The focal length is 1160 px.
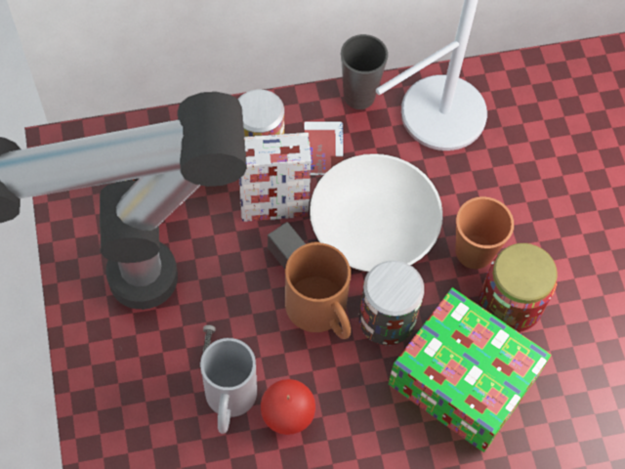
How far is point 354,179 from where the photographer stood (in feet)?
5.234

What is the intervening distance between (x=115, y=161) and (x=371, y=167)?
457 millimetres

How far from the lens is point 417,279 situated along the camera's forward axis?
4.698ft

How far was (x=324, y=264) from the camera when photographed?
4.945 ft

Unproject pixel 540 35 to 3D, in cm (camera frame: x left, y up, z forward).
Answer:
(-42.7, 37.2, 218.4)

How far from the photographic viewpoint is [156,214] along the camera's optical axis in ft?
4.346

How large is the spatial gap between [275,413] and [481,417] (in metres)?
0.247

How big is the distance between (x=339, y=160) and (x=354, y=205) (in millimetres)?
76

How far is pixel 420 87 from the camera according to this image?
5.484 feet

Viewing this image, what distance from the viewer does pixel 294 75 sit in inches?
84.00

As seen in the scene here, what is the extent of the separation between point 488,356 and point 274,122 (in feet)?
1.331

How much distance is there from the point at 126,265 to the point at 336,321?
277 mm

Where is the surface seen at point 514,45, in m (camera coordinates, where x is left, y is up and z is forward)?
(-0.380, 0.356, 2.195)

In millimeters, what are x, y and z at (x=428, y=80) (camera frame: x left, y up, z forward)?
(-167, 222, 1677)

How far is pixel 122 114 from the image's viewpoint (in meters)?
1.654

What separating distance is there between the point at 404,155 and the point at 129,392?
1.659 feet

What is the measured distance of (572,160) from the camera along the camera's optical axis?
64.60 inches

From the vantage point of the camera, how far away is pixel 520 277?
1.440 m

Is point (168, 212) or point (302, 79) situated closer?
point (168, 212)
